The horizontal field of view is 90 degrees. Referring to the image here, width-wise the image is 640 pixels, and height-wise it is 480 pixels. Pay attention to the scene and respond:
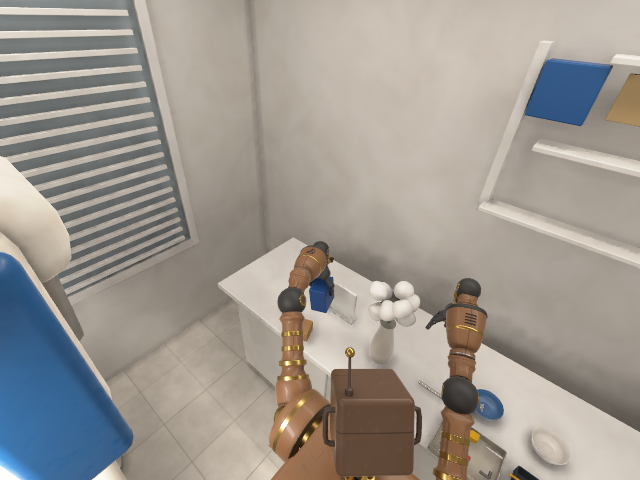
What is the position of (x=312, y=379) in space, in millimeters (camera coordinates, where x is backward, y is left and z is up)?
(-1801, 42, -782)

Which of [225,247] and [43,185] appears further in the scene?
[225,247]

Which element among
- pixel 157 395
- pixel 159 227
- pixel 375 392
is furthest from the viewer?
pixel 157 395

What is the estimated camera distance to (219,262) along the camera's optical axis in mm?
2697

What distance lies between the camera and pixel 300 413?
2.964ft

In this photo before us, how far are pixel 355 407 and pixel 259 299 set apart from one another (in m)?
1.29

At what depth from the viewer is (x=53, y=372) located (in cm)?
61.4

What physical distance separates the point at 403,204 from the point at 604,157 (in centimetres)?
91.4

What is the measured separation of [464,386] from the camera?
87.0 centimetres

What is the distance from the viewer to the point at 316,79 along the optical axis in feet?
6.21

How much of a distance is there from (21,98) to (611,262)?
2.55 metres

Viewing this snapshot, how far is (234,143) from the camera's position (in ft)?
7.61

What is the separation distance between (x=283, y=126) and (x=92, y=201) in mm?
1240

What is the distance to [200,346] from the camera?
2583 millimetres

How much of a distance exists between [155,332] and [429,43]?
8.495 ft

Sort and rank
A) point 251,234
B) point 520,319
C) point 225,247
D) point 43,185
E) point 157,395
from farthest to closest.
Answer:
point 251,234, point 225,247, point 157,395, point 520,319, point 43,185

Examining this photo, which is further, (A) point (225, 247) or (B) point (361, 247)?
(A) point (225, 247)

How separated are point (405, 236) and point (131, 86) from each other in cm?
169.2

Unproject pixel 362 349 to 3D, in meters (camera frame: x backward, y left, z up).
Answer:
(-1.603, -0.212, -0.547)

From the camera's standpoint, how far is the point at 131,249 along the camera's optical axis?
1989 millimetres

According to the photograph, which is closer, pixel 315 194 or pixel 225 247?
pixel 315 194

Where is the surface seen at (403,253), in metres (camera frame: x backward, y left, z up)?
(-2.034, -0.529, -0.086)

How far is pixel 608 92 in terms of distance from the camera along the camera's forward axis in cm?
112.8
